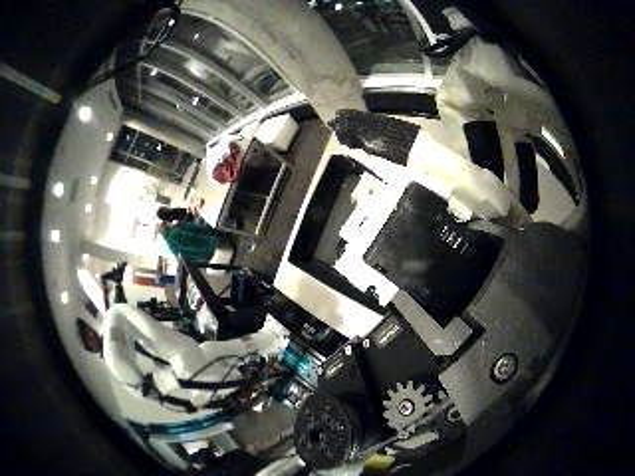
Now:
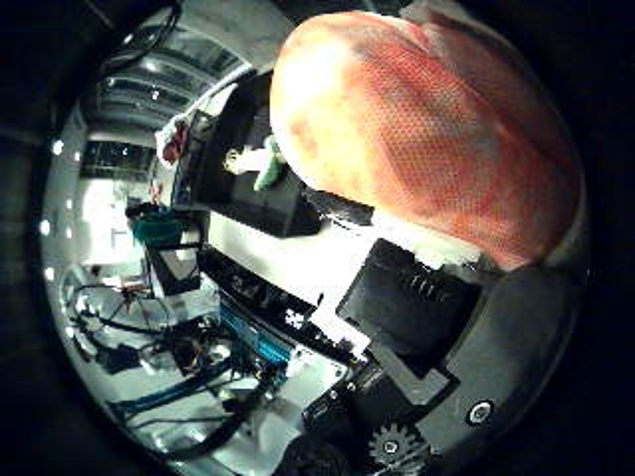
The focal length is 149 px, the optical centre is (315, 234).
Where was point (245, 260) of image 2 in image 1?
[320, 313]
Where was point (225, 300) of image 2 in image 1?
[295, 344]
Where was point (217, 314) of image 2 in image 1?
[279, 353]
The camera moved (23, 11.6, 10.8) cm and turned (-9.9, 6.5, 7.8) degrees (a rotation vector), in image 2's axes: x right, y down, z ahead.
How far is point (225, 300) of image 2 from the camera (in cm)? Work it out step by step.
Same point in image 1: (295, 344)
Lens distortion: too large to triangulate
Depth: about 44.7 cm
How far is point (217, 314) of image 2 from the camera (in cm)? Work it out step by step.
Same point in image 1: (279, 353)
Lens distortion: too large to triangulate
Depth: about 46.6 cm
